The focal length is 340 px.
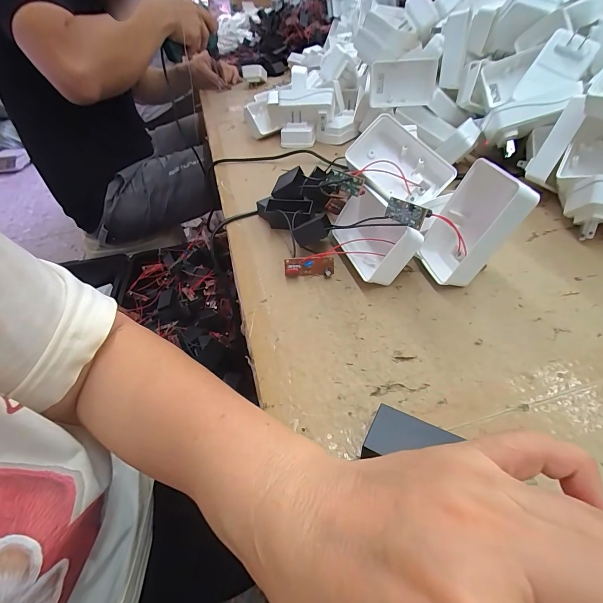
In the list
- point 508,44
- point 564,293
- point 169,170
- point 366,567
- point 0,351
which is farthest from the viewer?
point 169,170

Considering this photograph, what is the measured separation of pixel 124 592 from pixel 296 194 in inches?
14.58

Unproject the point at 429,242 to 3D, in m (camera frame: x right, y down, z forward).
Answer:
(0.116, -0.054, 0.306)

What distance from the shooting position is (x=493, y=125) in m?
0.402

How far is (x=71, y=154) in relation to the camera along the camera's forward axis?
33.87 inches

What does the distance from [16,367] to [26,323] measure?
0.023 m

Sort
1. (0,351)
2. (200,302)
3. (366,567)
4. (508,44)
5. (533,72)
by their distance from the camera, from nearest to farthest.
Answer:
(366,567)
(0,351)
(533,72)
(508,44)
(200,302)

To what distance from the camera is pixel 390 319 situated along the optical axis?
10.33 inches

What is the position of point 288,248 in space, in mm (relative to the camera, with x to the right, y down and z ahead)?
(-13, -55, 350)

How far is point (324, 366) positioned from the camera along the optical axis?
0.772 feet

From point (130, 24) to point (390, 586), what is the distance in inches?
35.38

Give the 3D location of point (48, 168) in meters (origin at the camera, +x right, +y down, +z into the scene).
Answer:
(-0.638, -0.336, 0.850)

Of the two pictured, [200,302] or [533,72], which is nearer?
[533,72]

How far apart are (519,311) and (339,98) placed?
493 millimetres

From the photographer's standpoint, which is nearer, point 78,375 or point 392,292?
point 78,375

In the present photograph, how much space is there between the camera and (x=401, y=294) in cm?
28.3

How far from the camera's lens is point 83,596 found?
0.231 m

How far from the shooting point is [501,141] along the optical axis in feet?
1.317

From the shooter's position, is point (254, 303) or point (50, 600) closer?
point (50, 600)

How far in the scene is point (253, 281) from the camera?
1.017 feet

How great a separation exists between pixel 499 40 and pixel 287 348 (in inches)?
20.46

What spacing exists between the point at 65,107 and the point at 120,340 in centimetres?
90.4

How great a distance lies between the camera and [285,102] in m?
0.541
